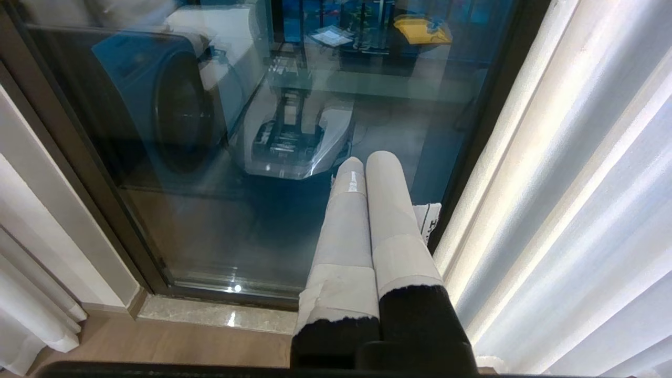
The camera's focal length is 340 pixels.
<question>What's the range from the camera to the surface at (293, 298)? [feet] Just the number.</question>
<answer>4.0</answer>
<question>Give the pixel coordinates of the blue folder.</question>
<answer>Can't see any blue folder.</answer>
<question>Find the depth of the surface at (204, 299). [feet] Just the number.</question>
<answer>4.2</answer>
